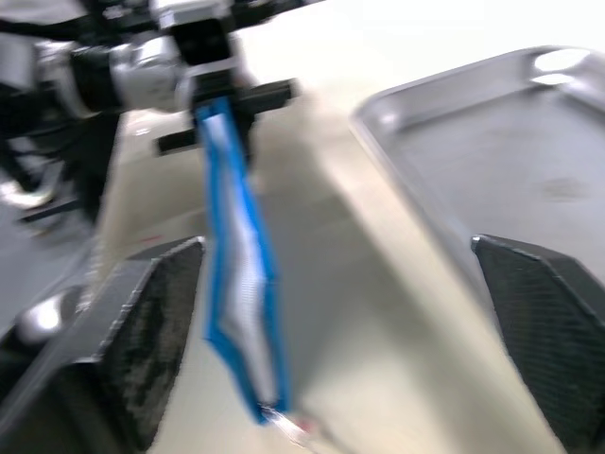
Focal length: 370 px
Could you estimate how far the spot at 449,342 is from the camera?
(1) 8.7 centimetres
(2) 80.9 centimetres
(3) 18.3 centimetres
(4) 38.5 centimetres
3
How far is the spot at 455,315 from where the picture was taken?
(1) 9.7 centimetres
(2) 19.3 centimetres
2
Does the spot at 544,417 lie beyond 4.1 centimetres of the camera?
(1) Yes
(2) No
1
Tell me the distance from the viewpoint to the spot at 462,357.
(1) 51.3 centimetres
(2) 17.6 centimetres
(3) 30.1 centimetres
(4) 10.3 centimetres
2
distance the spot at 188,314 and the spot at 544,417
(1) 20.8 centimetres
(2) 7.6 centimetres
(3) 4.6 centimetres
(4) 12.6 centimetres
2
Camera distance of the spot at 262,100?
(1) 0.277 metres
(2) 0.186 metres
1
